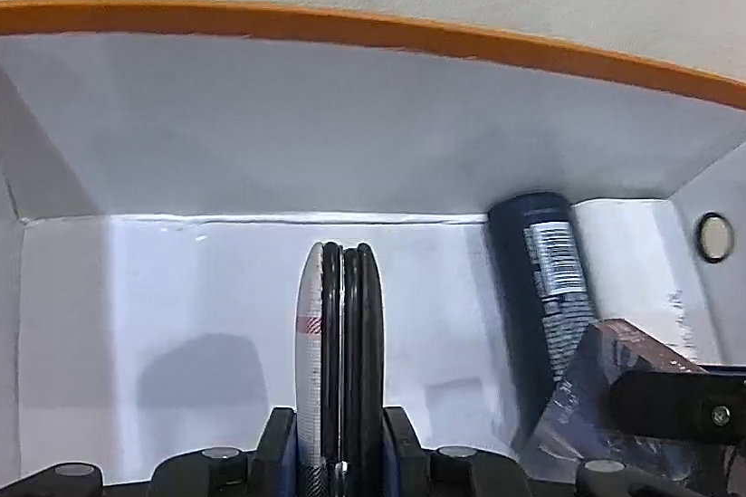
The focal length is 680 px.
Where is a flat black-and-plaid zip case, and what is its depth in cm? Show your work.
Position in the image: (339, 383)
Endpoints: (297, 426), (382, 427)
Apparent size = √((382 − 297)² + (427 − 426)²) = 85 px
Actual size ≈ 1.7 cm
Distance = focal length × actual size / apparent size = 680 × 1.7 / 85 = 13.6 cm
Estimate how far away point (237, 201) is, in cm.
26.8
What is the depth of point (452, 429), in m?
0.259
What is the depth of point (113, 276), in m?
0.254
